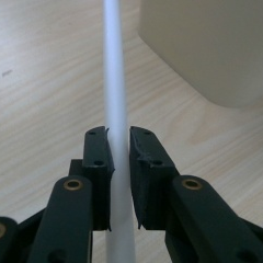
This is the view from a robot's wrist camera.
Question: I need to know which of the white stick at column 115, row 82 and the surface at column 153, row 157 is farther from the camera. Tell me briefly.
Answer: The white stick at column 115, row 82, by depth.

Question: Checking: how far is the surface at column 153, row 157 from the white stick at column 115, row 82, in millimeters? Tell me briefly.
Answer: ~52 millimeters

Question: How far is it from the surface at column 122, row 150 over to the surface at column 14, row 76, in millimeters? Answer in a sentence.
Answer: The distance is about 163 millimeters.

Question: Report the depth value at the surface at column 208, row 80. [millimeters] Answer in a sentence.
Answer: The depth is 205 millimeters.

